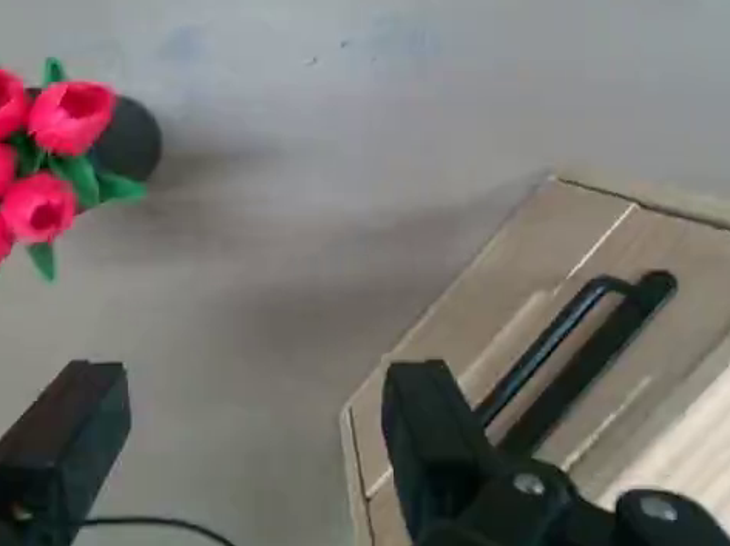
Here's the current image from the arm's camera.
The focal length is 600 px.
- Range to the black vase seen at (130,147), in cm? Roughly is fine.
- approximately 51 centimeters
